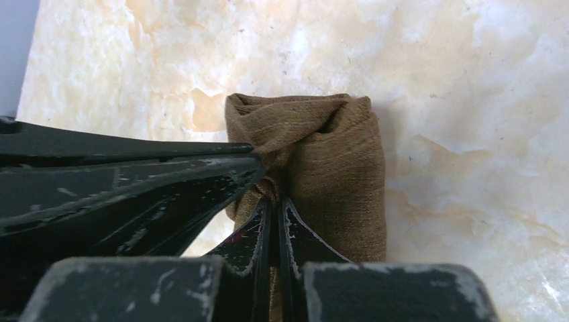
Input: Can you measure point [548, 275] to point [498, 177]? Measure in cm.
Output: 3.8 cm
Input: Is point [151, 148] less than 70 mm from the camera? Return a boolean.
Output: false
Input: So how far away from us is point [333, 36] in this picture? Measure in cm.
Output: 14.7 cm
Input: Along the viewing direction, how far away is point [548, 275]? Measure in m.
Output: 0.105 m
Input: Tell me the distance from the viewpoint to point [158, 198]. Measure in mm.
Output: 93 mm
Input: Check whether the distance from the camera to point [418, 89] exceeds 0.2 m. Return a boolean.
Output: false
